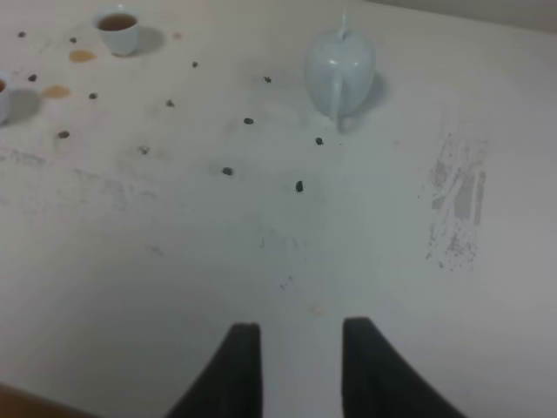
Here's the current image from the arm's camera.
(1) So how far away from us is pixel 94,282 in this picture?
Solution: around 0.416 m
(2) Calculate the distance from pixel 240,305 to pixel 271,376.
Solution: around 0.061 m
(3) depth of pixel 275,16
Solution: around 0.649 m
(4) Along the viewing direction, how far away is pixel 376,255?
Solution: around 0.439 m
(5) what's the real distance pixel 292,105 to pixel 483,371
Solution: around 0.466 m
(6) How much more distant than pixel 240,305 is pixel 292,105?
Solution: around 0.145 m
